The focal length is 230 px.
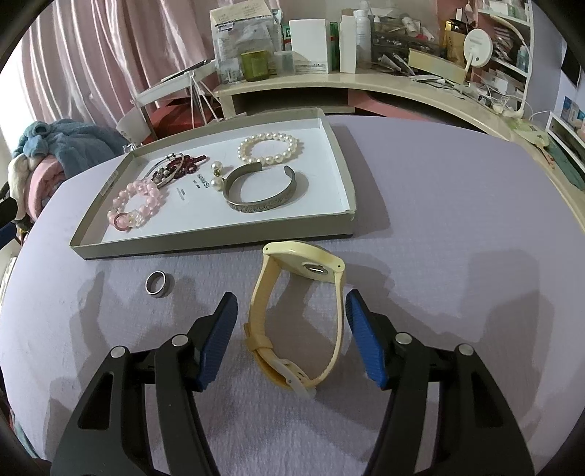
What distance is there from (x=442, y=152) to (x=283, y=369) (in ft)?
0.952

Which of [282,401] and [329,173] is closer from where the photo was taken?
[282,401]

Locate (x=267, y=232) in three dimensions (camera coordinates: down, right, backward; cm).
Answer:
(-0.4, -1.7, -15.3)

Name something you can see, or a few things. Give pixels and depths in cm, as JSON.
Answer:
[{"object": "pale yellow rubbery wristwatch", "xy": [298, 315], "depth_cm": 13.3}, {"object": "shallow cardboard tray", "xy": [219, 242], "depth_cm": 16.0}, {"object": "matte lilac tabletop", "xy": [439, 205], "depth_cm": 17.3}]

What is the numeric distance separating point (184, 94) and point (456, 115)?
91.8 cm

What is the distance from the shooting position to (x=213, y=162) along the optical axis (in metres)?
0.243

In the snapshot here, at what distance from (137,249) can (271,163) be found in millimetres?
158

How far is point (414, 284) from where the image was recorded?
134 mm

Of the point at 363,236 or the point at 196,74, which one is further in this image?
the point at 196,74

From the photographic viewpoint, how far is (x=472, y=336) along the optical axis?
0.103m

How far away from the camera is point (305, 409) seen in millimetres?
97

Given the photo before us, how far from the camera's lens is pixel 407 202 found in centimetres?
17.9

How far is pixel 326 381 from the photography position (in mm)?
106

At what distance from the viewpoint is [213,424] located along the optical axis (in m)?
0.092

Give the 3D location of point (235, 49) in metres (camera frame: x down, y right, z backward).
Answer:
(-0.543, -0.163, -0.467)

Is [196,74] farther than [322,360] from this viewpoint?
Yes

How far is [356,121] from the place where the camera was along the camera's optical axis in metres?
0.284

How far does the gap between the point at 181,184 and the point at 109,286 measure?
13.8 cm
